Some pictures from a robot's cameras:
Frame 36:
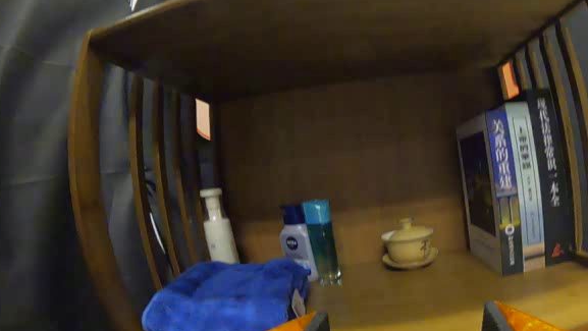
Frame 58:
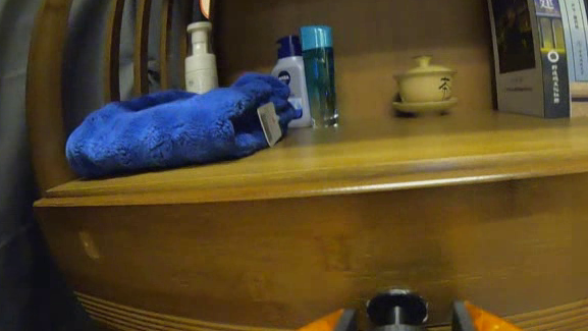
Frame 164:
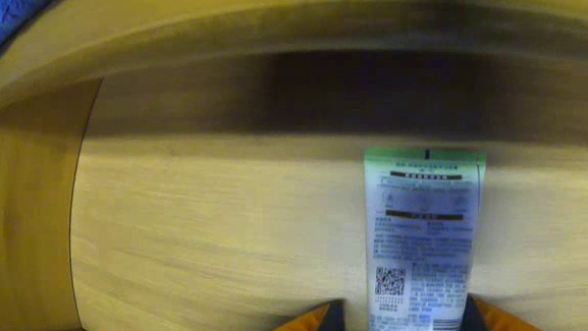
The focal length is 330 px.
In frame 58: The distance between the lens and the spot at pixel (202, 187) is 6.7 in.
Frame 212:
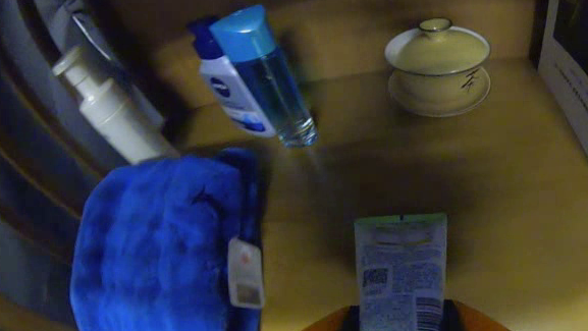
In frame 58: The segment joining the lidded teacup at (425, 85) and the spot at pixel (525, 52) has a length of 5.3 in.
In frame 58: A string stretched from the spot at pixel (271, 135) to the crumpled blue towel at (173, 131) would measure 3.9 in.
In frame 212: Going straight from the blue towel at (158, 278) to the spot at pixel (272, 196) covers 5.0 in.
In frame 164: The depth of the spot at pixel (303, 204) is 5.7 in.
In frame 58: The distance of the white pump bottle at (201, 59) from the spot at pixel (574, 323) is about 20.4 in.
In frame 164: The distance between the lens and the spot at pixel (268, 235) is 6.0 in.
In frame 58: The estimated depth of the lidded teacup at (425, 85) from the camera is 15.1 in.
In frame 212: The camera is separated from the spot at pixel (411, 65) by 9.3 in.
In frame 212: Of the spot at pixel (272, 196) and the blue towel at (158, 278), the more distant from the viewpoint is the spot at pixel (272, 196).
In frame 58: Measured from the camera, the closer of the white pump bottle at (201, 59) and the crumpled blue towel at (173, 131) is the crumpled blue towel.
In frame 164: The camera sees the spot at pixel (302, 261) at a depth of 5.8 in.
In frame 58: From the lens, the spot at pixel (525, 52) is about 11.5 in away.
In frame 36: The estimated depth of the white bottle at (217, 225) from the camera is 21.1 in.
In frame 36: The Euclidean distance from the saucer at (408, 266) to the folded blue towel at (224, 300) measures 11.6 in.
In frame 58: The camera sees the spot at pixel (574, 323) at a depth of 4.6 in.
